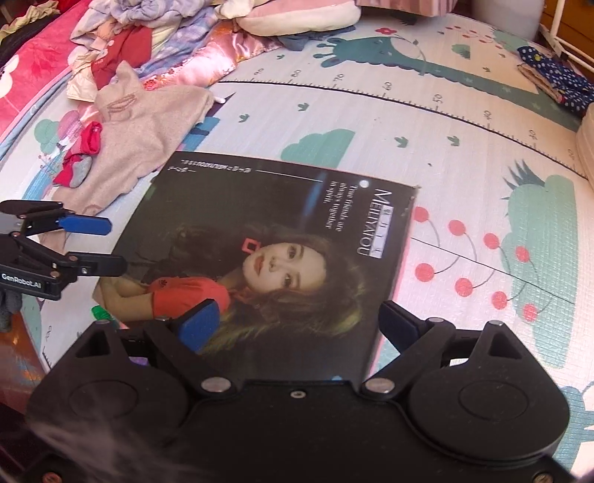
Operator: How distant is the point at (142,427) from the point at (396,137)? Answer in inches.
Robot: about 17.6 in
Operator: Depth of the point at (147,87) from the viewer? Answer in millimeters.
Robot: about 507 mm
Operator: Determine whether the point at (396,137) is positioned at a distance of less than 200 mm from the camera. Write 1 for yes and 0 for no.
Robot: 0
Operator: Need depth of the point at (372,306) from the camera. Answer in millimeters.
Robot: about 188 mm
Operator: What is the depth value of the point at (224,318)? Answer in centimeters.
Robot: about 20.5 cm
